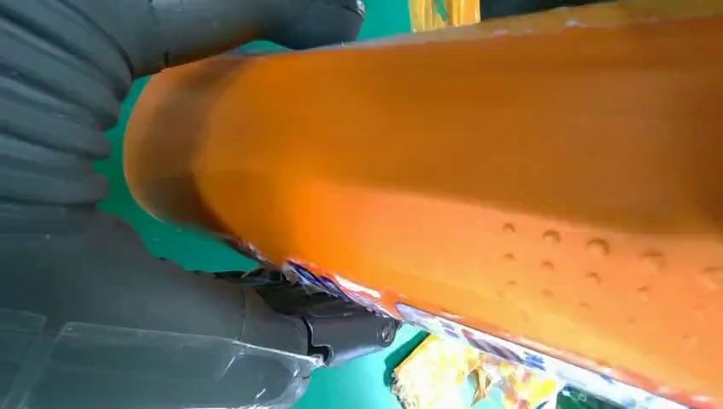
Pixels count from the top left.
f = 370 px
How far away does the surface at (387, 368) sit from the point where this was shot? 15.1 inches
